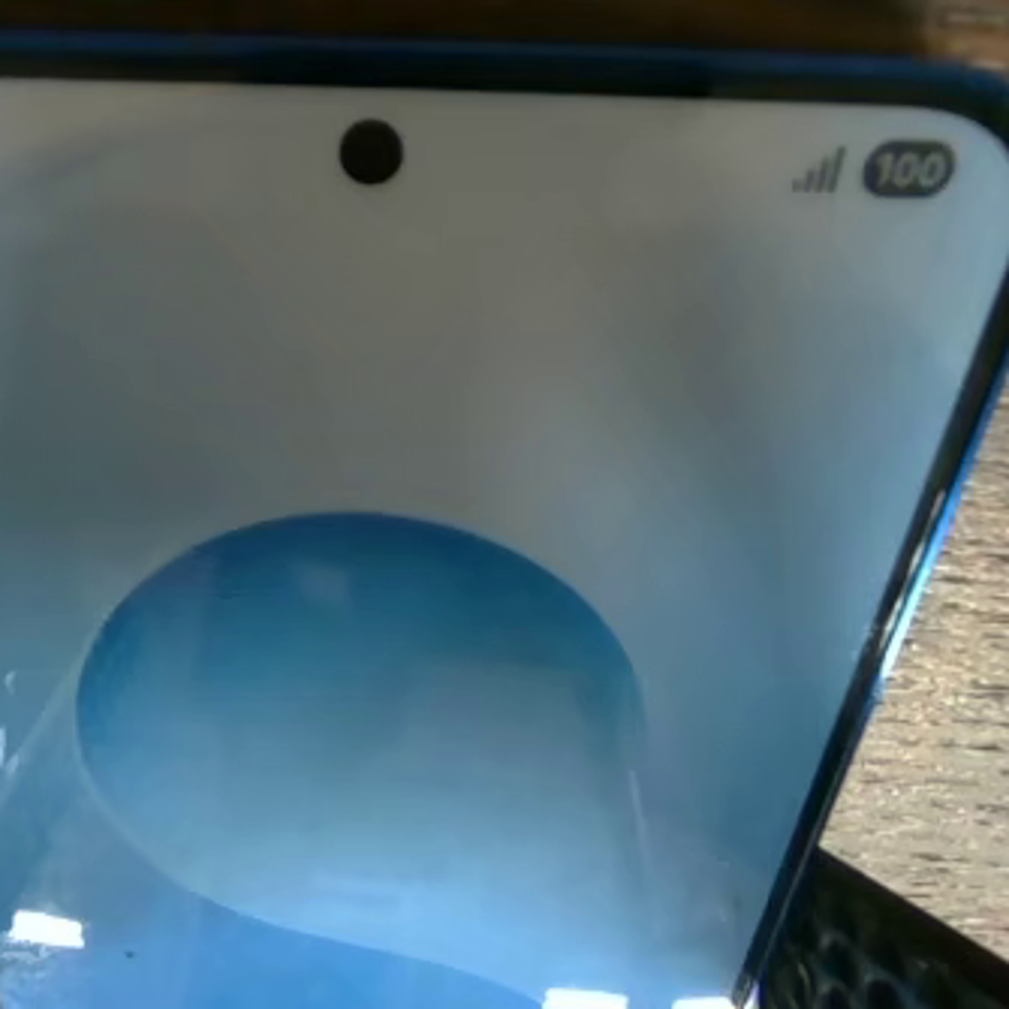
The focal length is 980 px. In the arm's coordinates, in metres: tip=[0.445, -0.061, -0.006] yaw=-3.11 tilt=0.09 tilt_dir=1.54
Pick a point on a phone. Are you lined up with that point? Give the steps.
Phone: at (387, 390)
Where the gripper would land: (374, 889)
Offset right in the picture ≈ 0.001 m
Offset up in the picture ≈ 0.055 m
Picture right, in the arm's axes = (cos(yaw), sin(yaw)) = (cos(-3.11), sin(-3.11)) = (-1.000, -0.032)
Picture up, in the arm's axes = (-sin(yaw), cos(yaw)) = (0.032, -1.000)
Move = offset right × picture right + offset up × picture up = 0.001 × (-1.000, -0.032) + 0.055 × (0.032, -1.000) = (0.001, -0.055) m
Goal = tip + move = (0.445, -0.061) + (0.001, -0.055) = (0.446, -0.116) m
Length of the move = √(0.001² + (-0.055)²) = 0.055 m
Lined up (within 0.02 m)? 0.055 ≥ 0.02, so no
